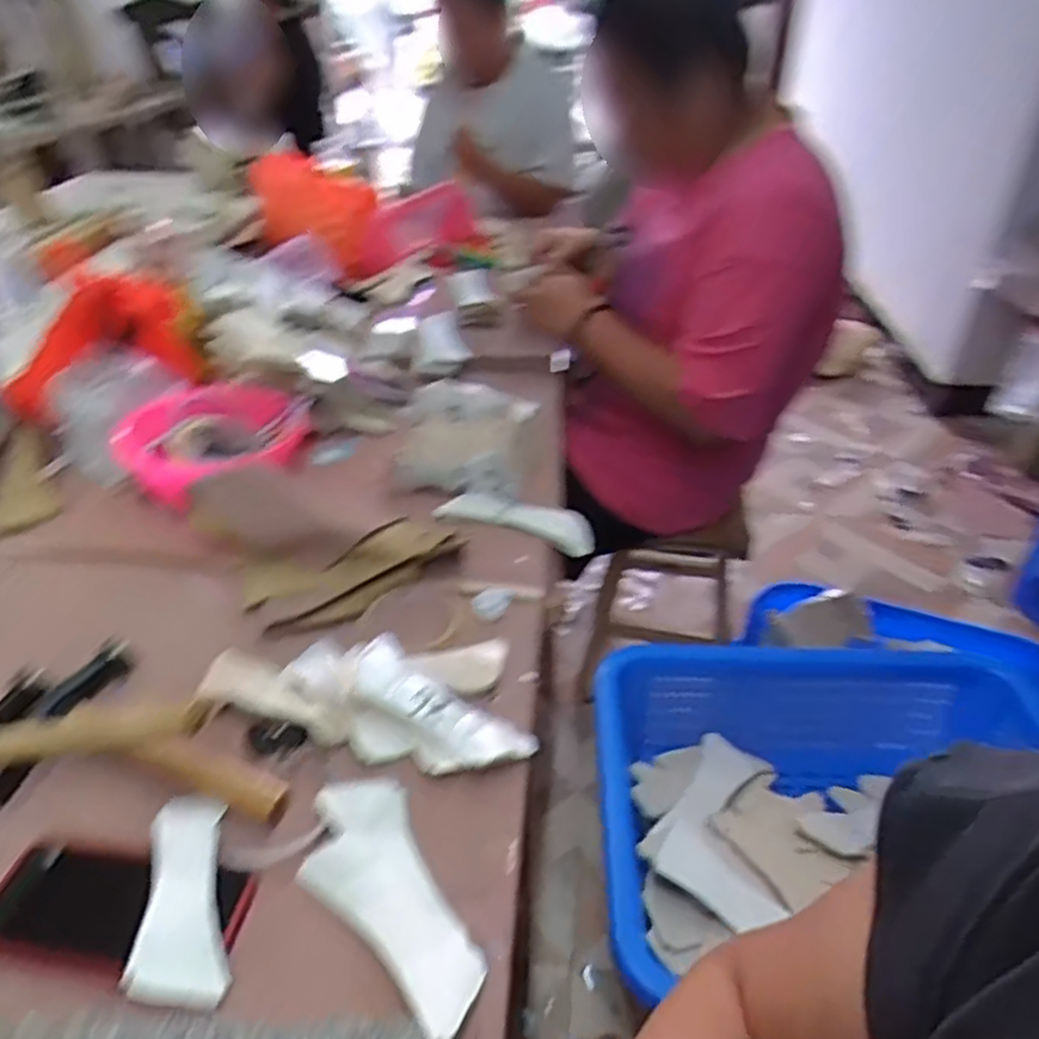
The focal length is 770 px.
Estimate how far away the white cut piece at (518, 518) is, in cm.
85.3
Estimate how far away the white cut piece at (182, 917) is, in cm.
50.3
